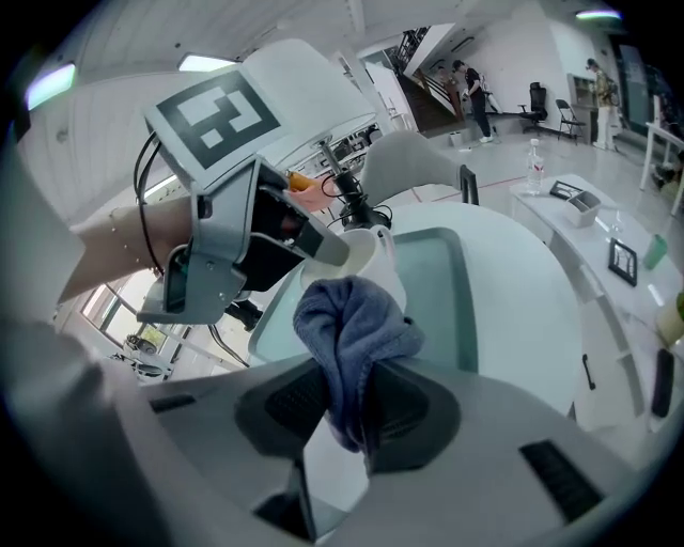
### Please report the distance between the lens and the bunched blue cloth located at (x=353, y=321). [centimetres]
Somewhere near 9.6cm.

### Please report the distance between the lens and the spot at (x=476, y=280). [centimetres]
Somewhere near 15.3cm.

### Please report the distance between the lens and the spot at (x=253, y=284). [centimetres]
Somewhere near 10.5cm.

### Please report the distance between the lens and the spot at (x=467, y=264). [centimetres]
Somewhere near 17.0cm.

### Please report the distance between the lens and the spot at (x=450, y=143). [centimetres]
Somewhere near 238.1cm.

